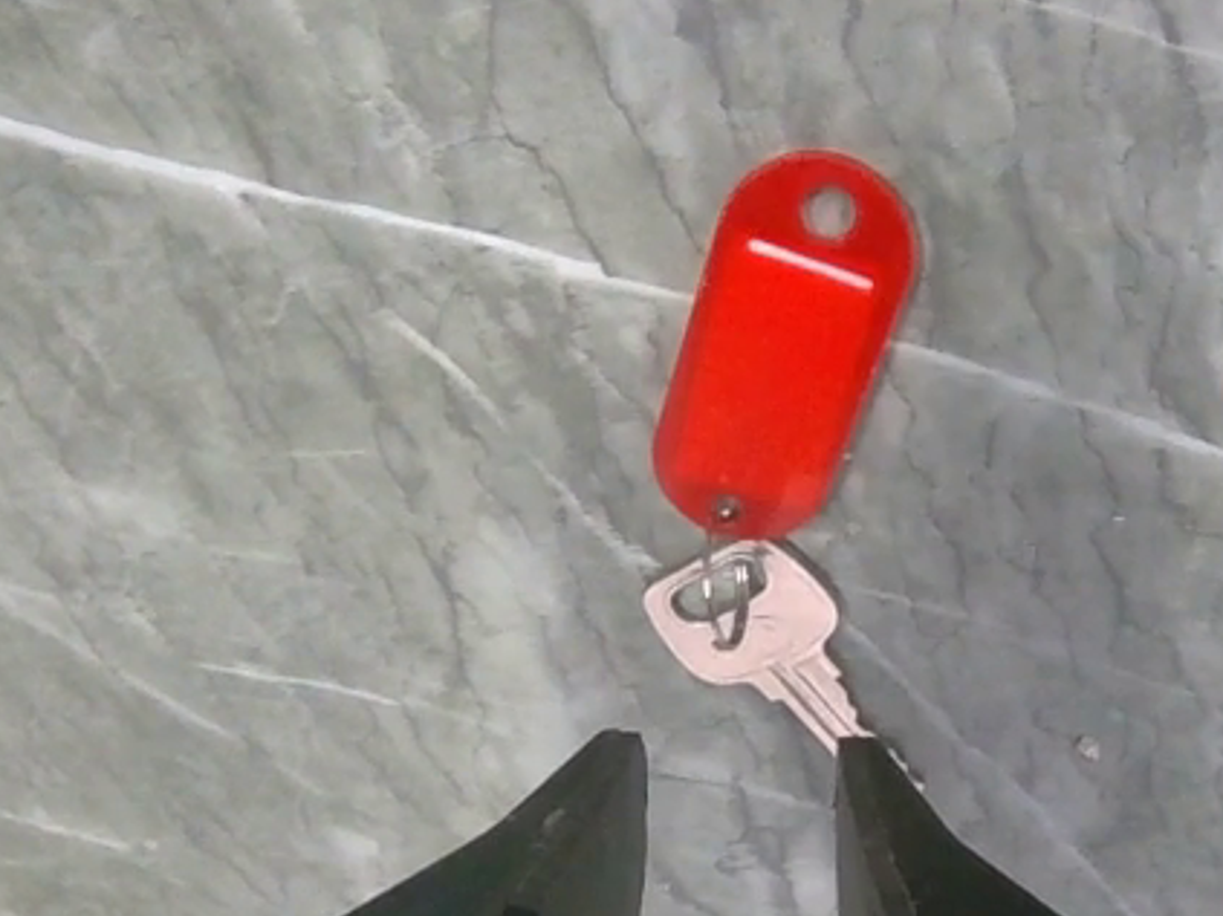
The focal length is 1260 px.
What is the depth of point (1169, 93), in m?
0.126
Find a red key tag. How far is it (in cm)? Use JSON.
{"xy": [813, 249], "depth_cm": 13.4}
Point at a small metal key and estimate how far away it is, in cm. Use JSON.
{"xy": [753, 582], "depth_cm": 16.6}
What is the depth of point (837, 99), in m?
0.131
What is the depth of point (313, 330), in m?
0.155
